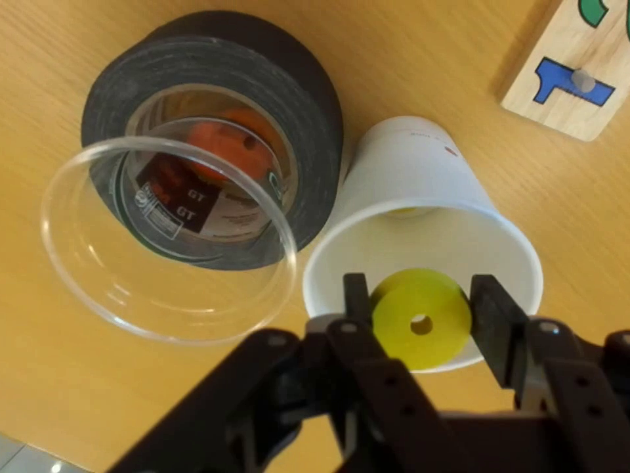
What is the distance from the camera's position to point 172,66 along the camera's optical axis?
20.0 cm

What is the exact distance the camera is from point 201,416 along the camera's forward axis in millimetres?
93

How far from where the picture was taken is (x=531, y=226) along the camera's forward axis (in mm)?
285

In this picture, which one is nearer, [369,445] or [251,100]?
[369,445]

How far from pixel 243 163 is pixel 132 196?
58mm

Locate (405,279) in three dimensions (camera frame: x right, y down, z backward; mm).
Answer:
(30, 14, -161)

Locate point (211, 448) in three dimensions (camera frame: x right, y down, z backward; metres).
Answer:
(-0.018, 0.037, -0.086)

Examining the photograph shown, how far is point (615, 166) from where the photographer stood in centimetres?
25.8

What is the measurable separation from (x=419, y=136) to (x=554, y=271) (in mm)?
149

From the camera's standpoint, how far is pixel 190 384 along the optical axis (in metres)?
0.404

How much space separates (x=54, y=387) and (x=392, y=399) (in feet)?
1.382

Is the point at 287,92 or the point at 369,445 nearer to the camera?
the point at 369,445

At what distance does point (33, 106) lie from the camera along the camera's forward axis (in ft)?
0.883

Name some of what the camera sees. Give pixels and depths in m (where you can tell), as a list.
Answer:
- white cup [413, 172]: 0.181 m
- yellow ring [399, 324]

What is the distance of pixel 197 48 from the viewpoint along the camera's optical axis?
0.195 m

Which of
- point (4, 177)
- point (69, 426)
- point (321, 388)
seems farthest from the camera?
point (69, 426)

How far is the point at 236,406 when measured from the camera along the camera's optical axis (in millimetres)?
95

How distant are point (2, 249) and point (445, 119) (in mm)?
299
